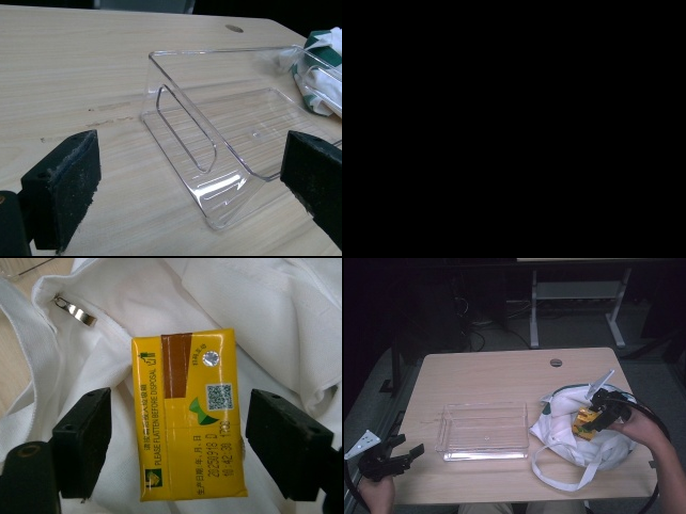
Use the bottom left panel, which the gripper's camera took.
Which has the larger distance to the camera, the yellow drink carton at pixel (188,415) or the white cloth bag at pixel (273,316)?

white cloth bag

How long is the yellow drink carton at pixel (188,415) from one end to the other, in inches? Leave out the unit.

2.4

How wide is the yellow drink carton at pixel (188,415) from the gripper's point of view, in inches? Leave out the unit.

1.5

